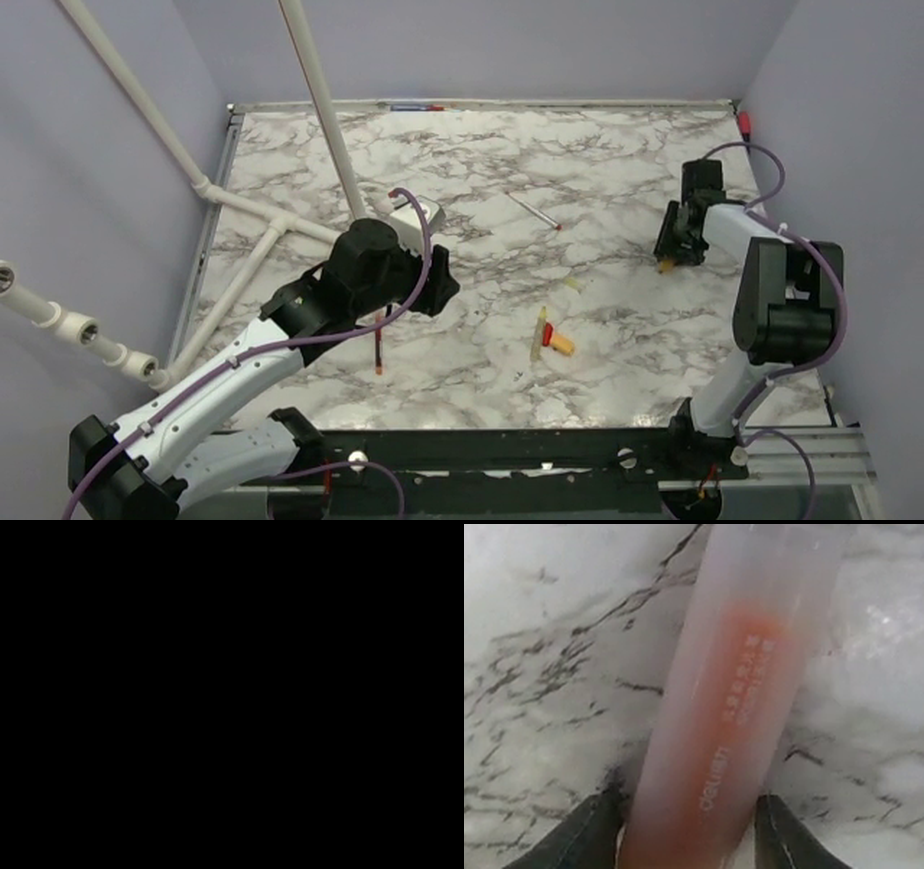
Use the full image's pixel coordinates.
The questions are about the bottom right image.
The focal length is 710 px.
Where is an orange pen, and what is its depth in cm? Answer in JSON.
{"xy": [733, 667], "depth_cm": 12.9}
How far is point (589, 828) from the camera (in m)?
0.12
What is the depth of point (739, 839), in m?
0.15
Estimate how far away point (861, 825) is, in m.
0.15
